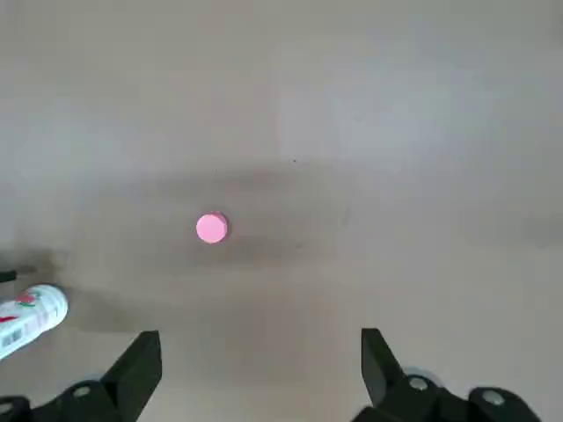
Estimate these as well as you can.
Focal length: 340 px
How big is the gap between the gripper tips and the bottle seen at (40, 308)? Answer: 447 mm.
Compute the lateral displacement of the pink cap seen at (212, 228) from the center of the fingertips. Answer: Left: 85 mm.
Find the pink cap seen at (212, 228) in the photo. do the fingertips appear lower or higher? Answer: Lower.
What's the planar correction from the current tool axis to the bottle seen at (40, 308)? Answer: Left: 322 mm, down: 110 mm.
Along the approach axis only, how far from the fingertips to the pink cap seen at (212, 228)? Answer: 294 mm.
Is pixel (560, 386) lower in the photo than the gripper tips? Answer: Yes.
